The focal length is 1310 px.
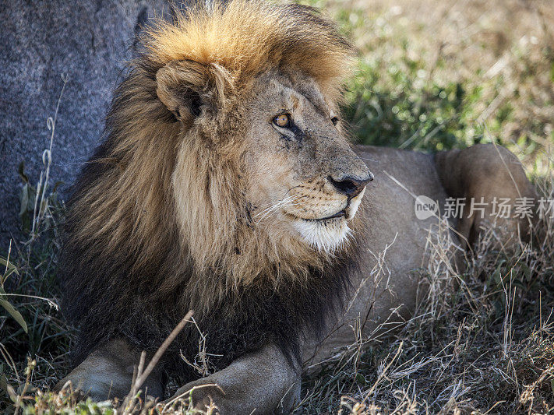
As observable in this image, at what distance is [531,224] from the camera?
8619 millimetres

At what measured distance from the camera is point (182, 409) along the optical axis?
4668 millimetres

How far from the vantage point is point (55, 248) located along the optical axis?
778 cm

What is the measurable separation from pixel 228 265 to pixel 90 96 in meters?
2.85

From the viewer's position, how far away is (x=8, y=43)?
7.19 m

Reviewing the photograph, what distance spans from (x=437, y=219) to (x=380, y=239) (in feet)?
3.50

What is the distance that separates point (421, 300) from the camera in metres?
7.92

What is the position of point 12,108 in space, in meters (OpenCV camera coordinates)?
(-1.49, -0.56, 7.39)

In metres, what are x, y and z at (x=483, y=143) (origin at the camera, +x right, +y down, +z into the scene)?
(1.45, -0.45, 9.22)

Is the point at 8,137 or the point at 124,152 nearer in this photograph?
the point at 124,152

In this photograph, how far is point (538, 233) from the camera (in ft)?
29.2

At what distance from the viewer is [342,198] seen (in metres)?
5.23

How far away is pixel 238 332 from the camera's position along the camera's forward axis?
5.62 m

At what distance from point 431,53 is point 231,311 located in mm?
9525

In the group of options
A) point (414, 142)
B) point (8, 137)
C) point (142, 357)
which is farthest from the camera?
point (414, 142)

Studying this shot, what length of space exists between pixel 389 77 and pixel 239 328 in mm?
7969

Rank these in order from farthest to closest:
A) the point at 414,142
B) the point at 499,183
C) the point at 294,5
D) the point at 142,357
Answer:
the point at 414,142
the point at 499,183
the point at 294,5
the point at 142,357

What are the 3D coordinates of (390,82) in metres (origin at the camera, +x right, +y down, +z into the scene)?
(1.13, -1.25, 13.03)

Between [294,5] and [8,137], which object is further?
[8,137]

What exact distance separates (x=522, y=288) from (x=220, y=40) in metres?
3.19

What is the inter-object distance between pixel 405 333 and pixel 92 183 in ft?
7.76

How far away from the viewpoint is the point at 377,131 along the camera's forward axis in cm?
1163

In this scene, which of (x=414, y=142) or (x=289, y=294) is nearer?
(x=289, y=294)
